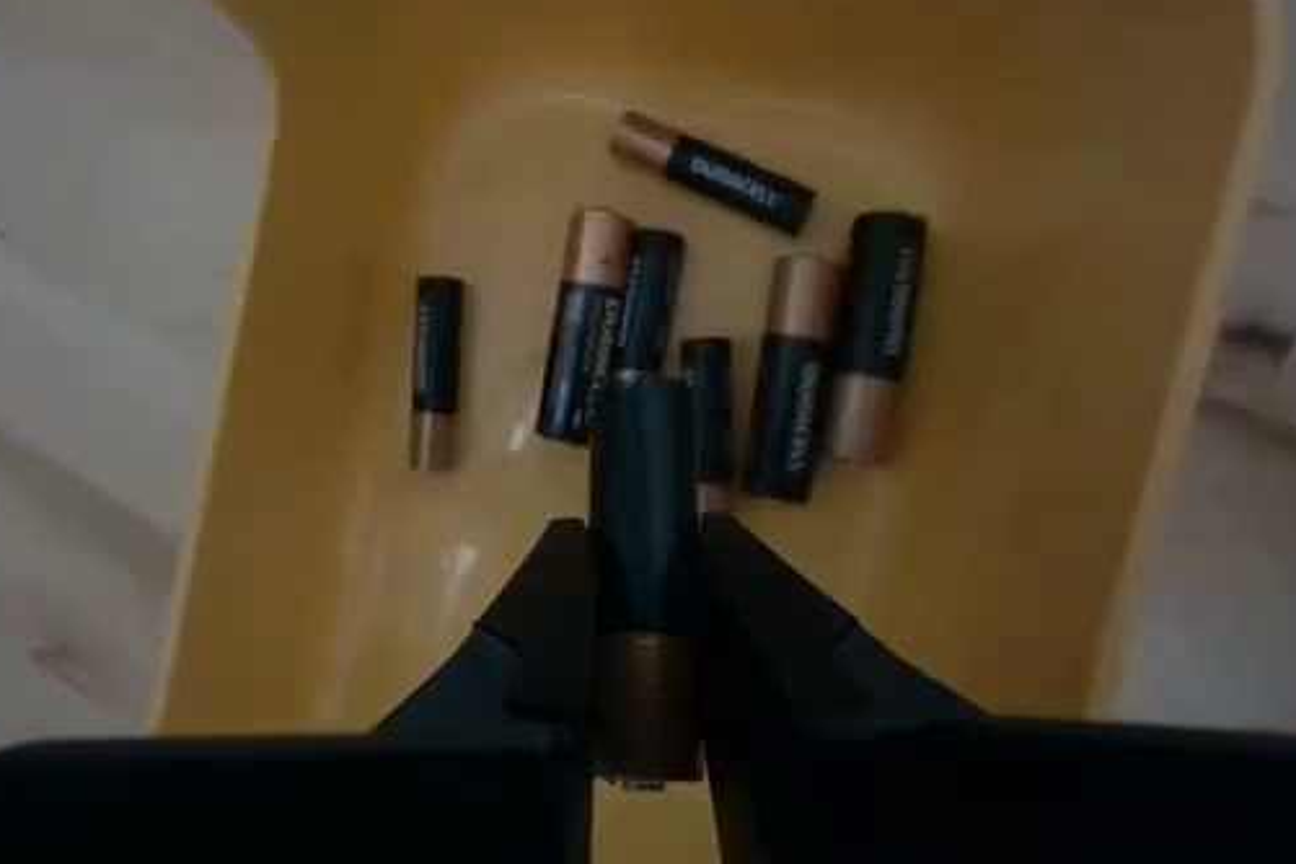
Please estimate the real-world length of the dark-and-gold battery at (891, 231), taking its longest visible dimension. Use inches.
1.9 inches
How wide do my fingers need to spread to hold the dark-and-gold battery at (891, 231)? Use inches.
0.5 inches
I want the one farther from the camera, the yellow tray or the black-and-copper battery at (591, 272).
the black-and-copper battery
